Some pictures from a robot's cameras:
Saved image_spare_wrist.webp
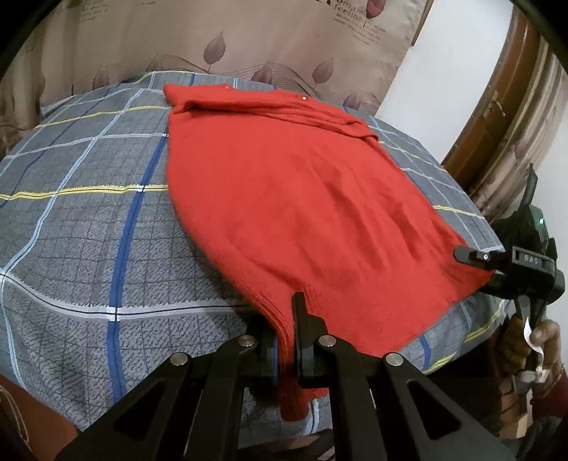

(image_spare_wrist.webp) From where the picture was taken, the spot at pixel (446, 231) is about 9.6 inches away.
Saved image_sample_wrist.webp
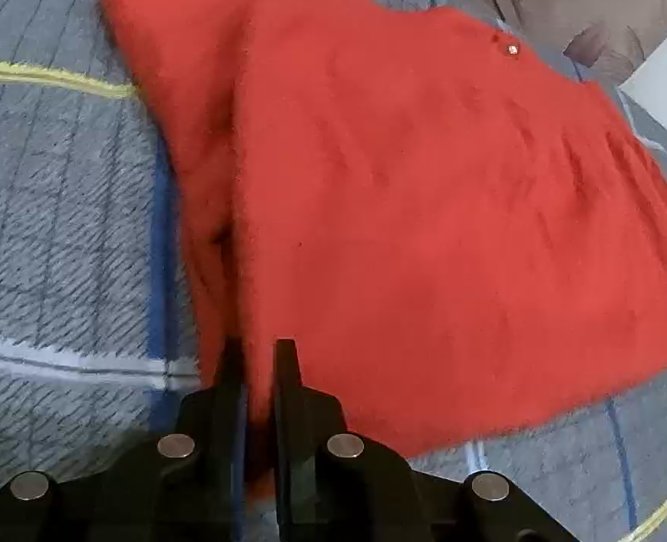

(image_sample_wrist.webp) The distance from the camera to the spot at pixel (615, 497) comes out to 7.0 inches.
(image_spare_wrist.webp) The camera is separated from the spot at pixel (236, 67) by 16.5 inches.
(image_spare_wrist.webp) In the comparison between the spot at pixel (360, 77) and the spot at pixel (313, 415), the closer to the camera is the spot at pixel (313, 415).
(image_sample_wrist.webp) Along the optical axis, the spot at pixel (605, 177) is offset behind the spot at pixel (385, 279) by 4.4 inches.
